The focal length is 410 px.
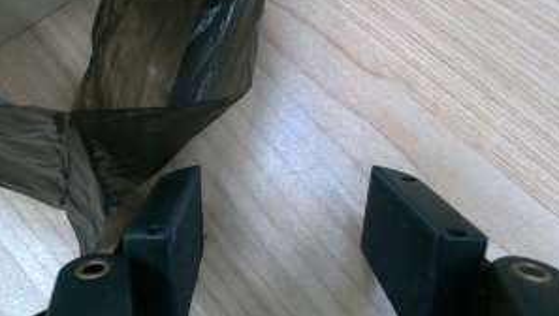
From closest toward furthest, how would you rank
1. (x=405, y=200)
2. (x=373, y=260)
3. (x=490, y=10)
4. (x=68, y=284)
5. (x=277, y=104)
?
(x=68, y=284) → (x=405, y=200) → (x=373, y=260) → (x=277, y=104) → (x=490, y=10)

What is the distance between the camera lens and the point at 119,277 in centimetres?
6.1

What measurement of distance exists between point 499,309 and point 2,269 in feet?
0.370

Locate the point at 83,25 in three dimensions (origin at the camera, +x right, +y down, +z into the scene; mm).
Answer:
(-67, -45, 136)

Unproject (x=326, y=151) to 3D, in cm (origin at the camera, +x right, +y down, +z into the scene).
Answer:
(1.3, -0.2, 12.2)

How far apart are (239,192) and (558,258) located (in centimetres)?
8.7

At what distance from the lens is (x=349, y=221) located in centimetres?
11.3

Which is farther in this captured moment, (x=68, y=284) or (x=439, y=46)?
(x=439, y=46)

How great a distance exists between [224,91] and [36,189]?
5.0cm

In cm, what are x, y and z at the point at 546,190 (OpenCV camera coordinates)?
(7.5, 1.0, 12.2)

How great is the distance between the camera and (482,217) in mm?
117

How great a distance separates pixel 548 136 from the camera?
0.425 ft

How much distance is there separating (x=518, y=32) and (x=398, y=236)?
104 mm

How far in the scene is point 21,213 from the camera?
0.107 m

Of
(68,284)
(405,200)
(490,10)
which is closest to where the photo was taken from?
(68,284)

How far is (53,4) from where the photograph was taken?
137 millimetres

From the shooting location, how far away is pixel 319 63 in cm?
13.6

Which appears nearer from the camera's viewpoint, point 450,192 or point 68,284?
point 68,284

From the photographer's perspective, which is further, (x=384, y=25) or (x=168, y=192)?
(x=384, y=25)

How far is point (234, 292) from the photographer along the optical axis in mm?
103

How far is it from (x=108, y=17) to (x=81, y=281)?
0.082m

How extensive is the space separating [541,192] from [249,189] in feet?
0.270

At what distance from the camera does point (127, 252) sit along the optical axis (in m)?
0.065
